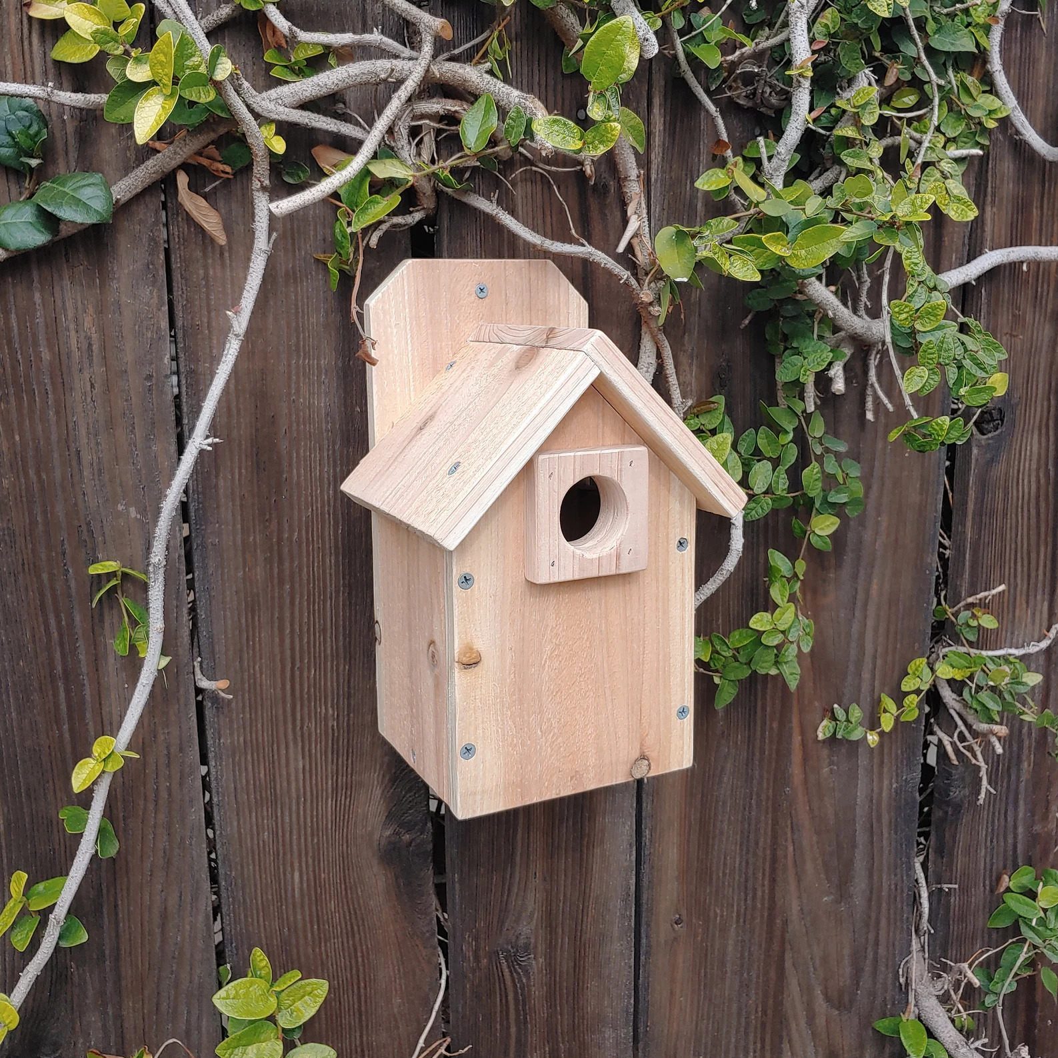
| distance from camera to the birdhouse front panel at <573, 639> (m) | 0.800 |
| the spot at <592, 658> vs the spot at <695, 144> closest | spot at <592, 658> |
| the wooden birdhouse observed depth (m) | 0.773 |
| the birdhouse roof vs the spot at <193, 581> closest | birdhouse roof |
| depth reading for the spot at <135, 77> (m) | 0.750 |
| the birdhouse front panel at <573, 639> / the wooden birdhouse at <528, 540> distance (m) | 0.068 |
